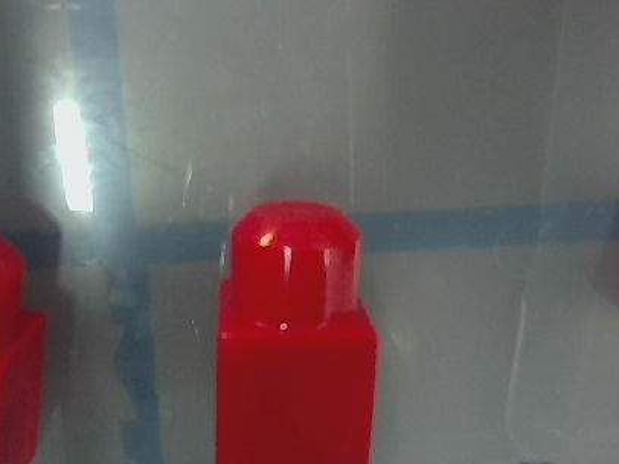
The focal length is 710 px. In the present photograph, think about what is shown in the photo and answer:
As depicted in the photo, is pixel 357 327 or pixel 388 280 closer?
pixel 357 327

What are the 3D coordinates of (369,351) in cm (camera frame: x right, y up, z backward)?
(1.1, -2.3, -13.5)

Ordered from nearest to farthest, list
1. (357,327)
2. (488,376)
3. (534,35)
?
(357,327) → (534,35) → (488,376)

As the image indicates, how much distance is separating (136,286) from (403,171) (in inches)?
2.64

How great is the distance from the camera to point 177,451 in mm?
175

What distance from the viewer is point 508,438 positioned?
18.4 cm

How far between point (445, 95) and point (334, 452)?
0.080m

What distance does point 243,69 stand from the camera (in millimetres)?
153

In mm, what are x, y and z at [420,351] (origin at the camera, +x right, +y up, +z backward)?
(27, -29, -175)

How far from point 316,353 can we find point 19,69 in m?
0.086

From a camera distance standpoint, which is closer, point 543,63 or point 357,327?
point 357,327

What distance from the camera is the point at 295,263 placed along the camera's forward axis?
0.439 ft

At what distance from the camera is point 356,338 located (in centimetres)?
13.4

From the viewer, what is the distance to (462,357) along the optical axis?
0.581 feet

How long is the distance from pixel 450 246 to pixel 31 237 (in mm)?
97

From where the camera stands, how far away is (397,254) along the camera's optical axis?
16.8 centimetres

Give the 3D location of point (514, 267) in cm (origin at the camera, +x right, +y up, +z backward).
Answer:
(4.9, -0.9, -17.2)

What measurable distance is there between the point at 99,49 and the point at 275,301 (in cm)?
6.6

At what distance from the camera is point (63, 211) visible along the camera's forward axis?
0.511ft

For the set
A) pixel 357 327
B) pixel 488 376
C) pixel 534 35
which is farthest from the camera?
pixel 488 376

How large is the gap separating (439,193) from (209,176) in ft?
0.174

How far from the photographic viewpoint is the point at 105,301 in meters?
0.162
